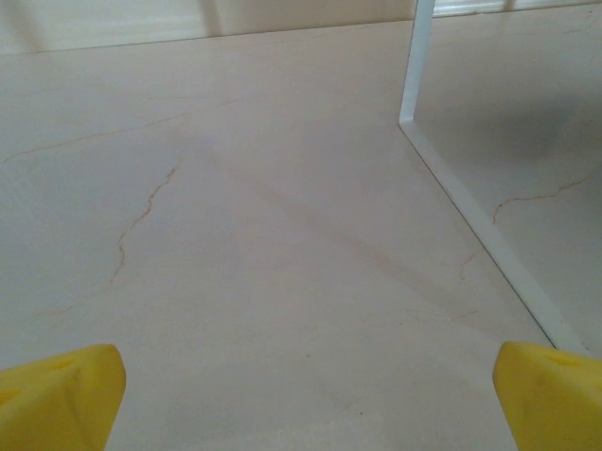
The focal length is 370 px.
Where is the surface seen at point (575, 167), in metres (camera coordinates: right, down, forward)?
(0.183, -0.038, 0.245)

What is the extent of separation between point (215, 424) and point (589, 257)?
20.4 cm

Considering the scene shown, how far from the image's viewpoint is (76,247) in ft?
0.688

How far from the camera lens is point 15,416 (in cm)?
6.2

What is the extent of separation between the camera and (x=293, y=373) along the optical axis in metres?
0.160

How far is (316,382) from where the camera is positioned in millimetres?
157

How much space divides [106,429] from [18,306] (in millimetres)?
135

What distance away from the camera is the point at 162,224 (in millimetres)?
220

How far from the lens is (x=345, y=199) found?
0.230 metres

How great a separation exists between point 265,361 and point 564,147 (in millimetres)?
251

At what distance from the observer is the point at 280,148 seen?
0.266 meters

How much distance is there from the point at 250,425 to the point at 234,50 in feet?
1.148

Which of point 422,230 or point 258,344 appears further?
point 422,230

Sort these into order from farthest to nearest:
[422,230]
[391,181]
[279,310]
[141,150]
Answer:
[141,150], [391,181], [422,230], [279,310]

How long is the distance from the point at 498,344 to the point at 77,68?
1.371 feet

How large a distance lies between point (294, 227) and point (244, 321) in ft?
0.209

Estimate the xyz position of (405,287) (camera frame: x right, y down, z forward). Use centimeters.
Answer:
(5.3, 3.1, 18.7)

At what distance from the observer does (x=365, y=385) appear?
0.156 meters

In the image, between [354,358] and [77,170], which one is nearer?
[354,358]

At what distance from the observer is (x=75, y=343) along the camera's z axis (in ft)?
0.560

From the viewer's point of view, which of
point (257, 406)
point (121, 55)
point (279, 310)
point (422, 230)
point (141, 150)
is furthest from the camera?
point (121, 55)

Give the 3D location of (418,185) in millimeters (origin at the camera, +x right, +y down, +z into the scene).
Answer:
(75, -25, 237)
